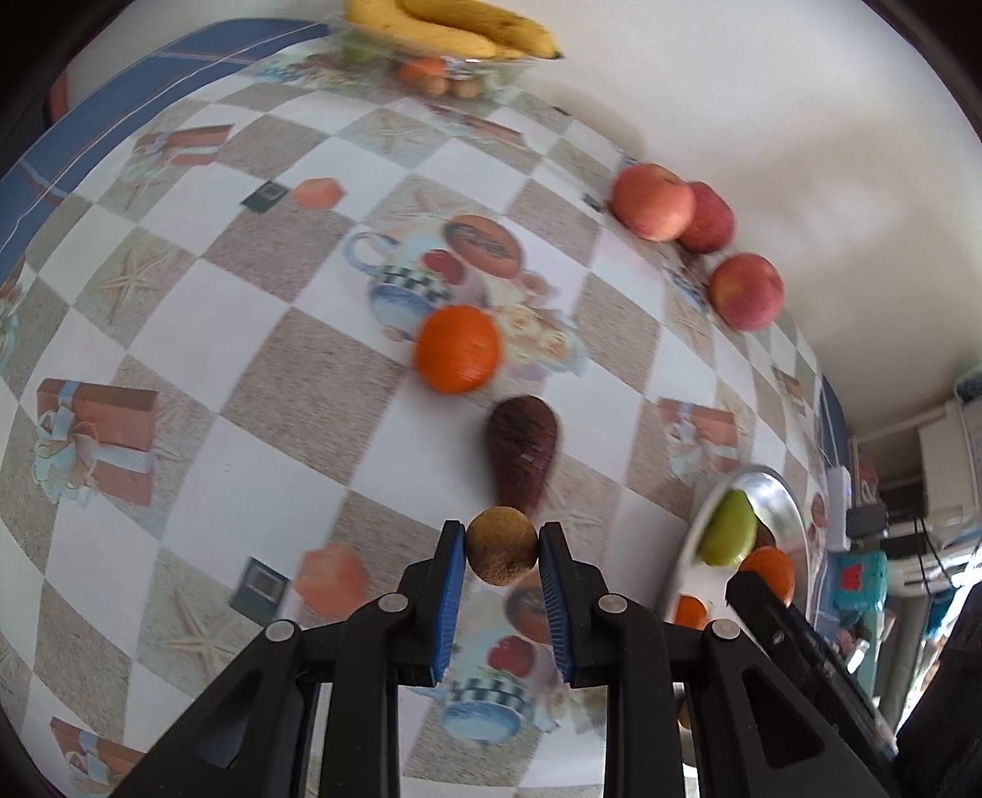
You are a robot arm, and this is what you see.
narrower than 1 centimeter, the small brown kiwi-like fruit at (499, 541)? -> No
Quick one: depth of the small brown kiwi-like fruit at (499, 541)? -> I'd estimate 10.8 centimeters.
